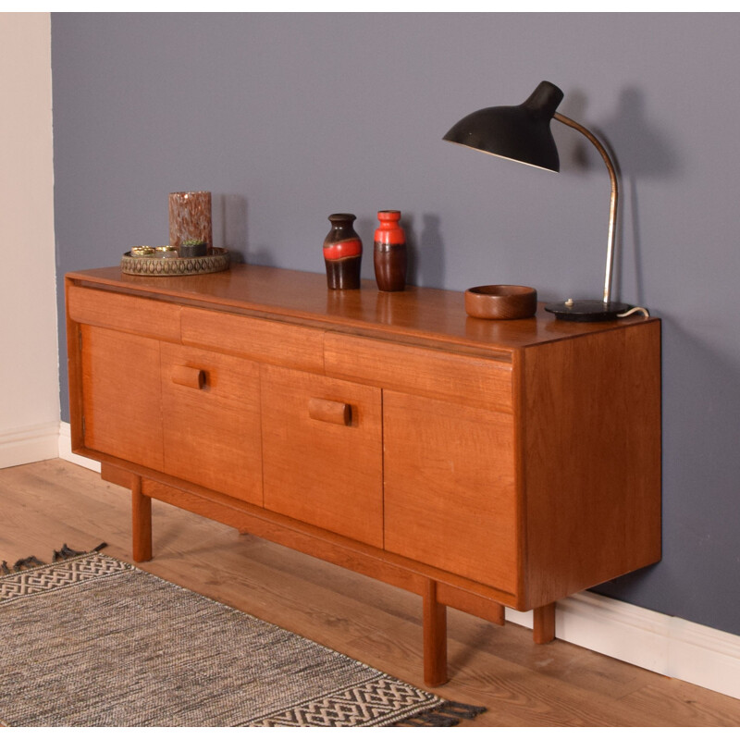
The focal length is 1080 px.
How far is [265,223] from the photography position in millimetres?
3256

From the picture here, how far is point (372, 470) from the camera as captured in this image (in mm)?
2400

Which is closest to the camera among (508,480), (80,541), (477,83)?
(508,480)

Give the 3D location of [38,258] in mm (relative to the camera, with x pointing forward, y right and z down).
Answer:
(4086, -1251, -420)

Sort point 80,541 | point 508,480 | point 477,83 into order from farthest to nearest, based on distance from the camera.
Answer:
point 80,541, point 477,83, point 508,480

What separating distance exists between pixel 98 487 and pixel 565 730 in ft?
7.07

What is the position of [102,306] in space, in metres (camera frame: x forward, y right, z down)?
(3.08, -0.76, -0.18)

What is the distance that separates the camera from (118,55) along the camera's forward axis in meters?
3.66

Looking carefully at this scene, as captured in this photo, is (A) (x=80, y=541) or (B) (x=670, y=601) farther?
(A) (x=80, y=541)

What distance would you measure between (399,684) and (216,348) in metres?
0.94

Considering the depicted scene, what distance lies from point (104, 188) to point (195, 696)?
209 centimetres

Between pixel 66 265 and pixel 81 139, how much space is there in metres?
0.48

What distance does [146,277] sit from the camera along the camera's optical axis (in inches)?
122

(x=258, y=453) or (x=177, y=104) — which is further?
(x=177, y=104)

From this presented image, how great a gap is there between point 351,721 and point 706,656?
782mm

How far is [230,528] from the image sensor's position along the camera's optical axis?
3412 mm

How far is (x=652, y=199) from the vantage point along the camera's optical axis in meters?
2.30

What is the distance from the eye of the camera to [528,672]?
8.04 ft

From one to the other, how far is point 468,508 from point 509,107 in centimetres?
84

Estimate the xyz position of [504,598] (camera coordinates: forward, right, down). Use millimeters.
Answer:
(2174, 270, 459)

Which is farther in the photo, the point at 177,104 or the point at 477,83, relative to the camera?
the point at 177,104

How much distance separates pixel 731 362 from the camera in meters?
2.23

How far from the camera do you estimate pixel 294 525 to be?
2.61 m
